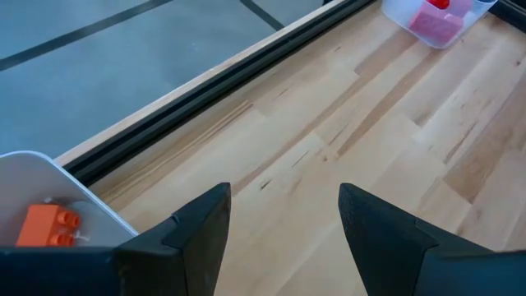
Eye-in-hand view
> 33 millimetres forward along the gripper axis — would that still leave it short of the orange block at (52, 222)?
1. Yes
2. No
1
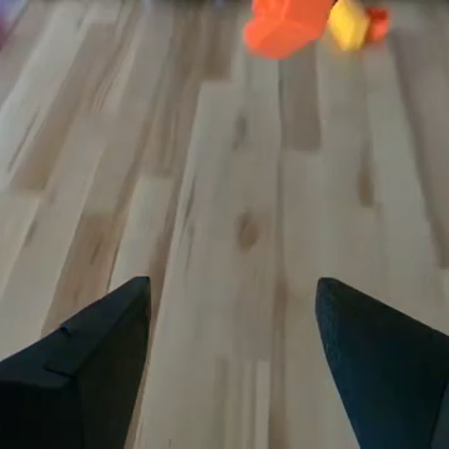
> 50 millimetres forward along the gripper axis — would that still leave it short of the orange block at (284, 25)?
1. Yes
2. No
1
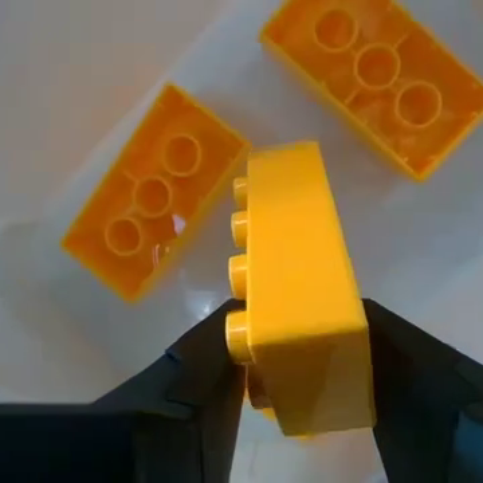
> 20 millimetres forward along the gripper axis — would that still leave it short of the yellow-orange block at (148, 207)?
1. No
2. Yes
2
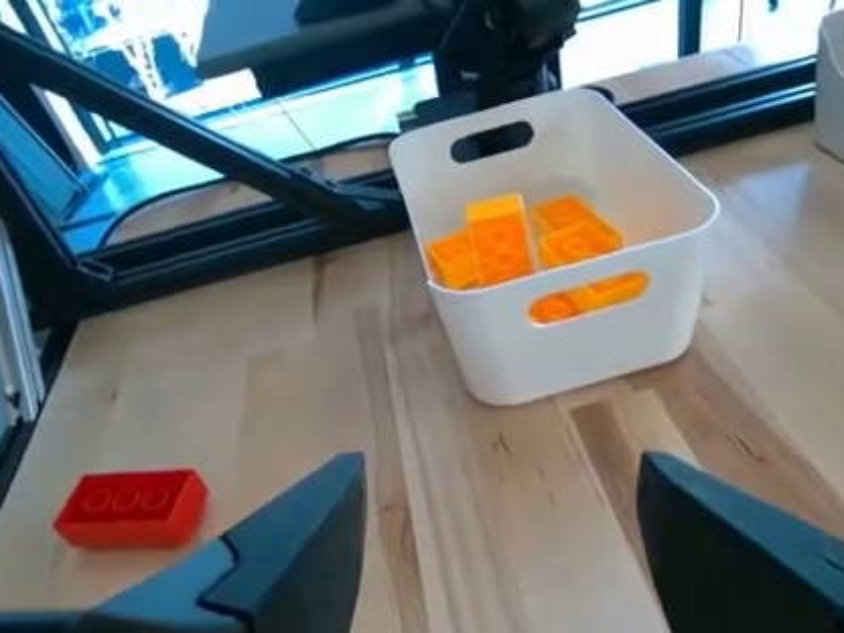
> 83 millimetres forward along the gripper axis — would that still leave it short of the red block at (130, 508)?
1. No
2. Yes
2
